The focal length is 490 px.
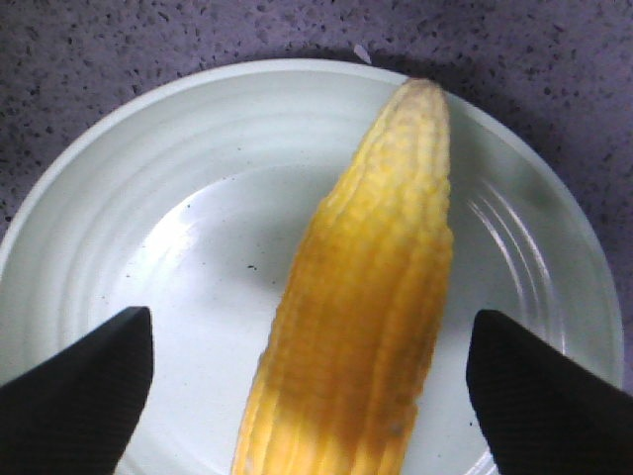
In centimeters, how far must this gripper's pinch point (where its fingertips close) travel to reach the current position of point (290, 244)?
5.9

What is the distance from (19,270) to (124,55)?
0.078 metres

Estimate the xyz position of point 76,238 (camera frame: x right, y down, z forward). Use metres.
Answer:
(-0.080, 0.006, 0.164)

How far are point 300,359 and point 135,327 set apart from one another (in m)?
0.039

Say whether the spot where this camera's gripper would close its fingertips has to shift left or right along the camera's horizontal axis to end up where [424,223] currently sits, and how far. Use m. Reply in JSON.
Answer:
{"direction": "right", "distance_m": 0.027}

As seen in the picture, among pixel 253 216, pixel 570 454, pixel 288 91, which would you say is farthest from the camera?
pixel 253 216

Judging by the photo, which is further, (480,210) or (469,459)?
(469,459)

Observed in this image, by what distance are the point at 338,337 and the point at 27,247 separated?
0.107 meters

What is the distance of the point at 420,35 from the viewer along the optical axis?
6.30 inches

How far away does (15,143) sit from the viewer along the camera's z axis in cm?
17.6

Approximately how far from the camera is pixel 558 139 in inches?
6.64

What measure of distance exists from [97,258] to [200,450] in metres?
0.085

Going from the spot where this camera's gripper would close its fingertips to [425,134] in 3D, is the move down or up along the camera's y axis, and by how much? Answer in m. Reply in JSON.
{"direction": "up", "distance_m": 0.053}

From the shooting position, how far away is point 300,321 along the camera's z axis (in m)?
0.120

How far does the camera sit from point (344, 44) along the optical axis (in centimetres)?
16.1

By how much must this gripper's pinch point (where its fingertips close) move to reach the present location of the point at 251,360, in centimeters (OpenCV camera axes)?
(-2.5, 2.2, 6.4)

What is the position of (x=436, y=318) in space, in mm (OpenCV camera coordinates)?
(30, 24, 122)

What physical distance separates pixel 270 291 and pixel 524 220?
8.9cm

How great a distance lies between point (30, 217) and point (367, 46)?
11.9 cm

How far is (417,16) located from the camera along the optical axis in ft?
0.521

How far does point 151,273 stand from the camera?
0.577 feet

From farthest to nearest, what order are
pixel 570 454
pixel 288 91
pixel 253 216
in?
pixel 253 216 > pixel 288 91 > pixel 570 454

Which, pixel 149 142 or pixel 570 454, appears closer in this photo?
pixel 570 454

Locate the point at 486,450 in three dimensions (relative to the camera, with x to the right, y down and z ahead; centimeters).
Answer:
(6.2, 8.4, 18.3)

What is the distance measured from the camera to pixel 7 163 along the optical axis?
17.8 cm

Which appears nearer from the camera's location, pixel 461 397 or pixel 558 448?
pixel 558 448

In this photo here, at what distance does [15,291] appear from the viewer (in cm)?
15.9
